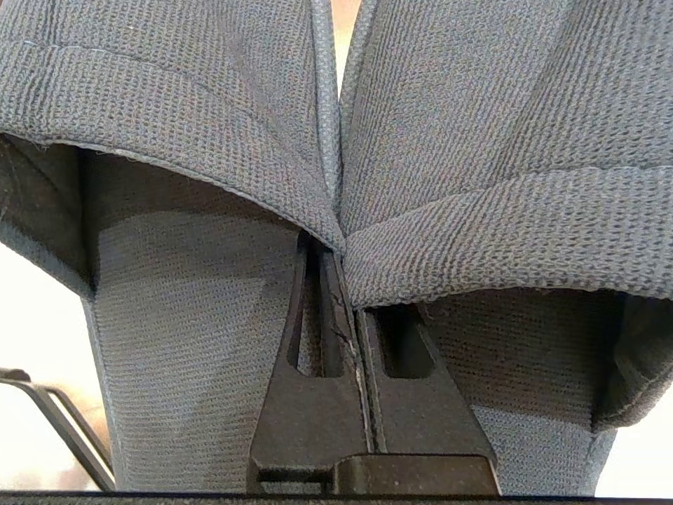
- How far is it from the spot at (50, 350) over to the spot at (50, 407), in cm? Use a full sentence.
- A straight line from the spot at (50, 350) to the spot at (50, 407) would be 27.3 centimetres long.
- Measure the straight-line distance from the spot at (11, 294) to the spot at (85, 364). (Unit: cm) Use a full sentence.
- The straight-line distance between the spot at (11, 294) and the spot at (85, 364) is 14.5 centimetres.
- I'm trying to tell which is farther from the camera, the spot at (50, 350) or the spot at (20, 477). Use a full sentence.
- Of the spot at (50, 350) and the spot at (20, 477), the one farther from the camera is the spot at (50, 350).
